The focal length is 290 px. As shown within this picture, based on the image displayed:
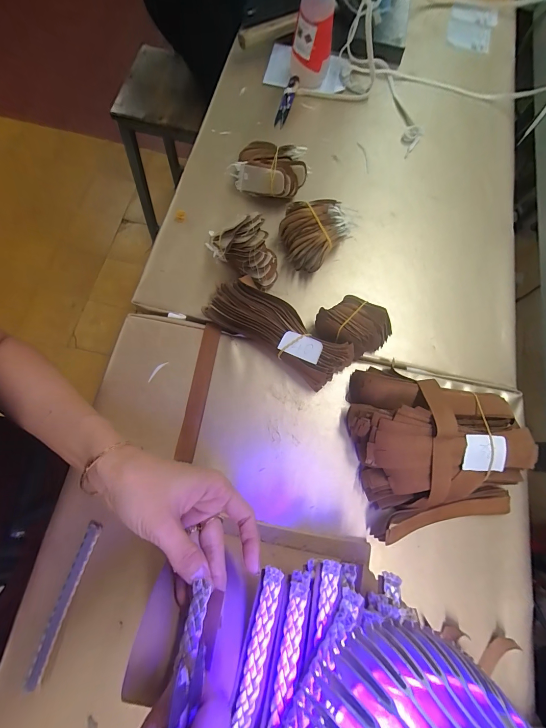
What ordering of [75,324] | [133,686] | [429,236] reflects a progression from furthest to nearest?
[75,324], [429,236], [133,686]

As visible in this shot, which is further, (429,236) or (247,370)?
(429,236)

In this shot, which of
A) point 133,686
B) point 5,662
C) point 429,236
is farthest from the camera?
point 429,236

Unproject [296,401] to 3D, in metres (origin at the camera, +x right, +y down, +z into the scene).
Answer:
(0.029, 0.046, 0.356)

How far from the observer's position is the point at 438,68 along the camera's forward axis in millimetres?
505

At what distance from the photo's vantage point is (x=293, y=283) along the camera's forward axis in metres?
0.402

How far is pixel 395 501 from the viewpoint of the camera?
1.015 ft

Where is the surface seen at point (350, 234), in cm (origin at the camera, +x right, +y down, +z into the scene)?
(11.5, -19.1, 42.3)

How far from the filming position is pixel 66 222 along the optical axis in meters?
1.179

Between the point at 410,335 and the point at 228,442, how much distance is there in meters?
0.280

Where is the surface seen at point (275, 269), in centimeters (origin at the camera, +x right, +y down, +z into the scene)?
(0.3, -12.7, 38.6)

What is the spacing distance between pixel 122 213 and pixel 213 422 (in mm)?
1165

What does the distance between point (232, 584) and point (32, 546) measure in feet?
0.756

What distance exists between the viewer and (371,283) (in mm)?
412

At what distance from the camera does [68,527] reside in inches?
11.90

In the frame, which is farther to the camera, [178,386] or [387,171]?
[387,171]

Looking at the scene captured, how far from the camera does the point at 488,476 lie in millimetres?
298

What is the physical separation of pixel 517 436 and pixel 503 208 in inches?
14.22

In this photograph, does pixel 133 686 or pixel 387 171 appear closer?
pixel 133 686

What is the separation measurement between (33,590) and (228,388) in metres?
0.279

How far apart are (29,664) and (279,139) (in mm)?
721

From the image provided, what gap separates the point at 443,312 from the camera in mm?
398

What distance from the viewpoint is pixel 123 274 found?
1.090 metres
